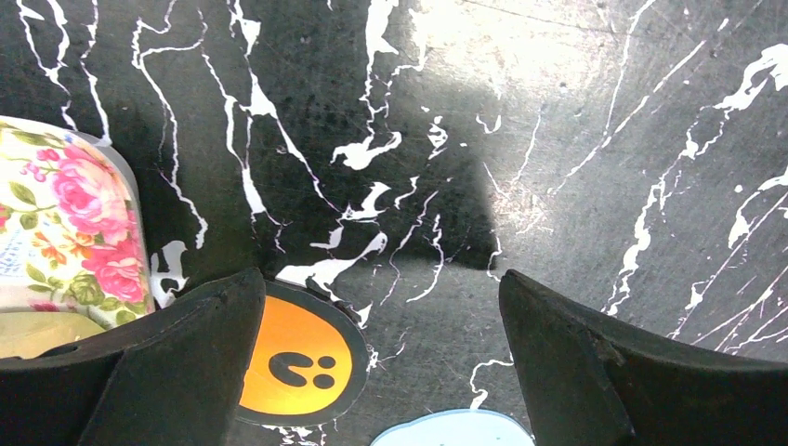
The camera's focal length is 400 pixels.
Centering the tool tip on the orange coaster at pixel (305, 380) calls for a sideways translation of 3 cm to the left.
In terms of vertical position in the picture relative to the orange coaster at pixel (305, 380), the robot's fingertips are further up.
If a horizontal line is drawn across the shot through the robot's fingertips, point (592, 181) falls above it.
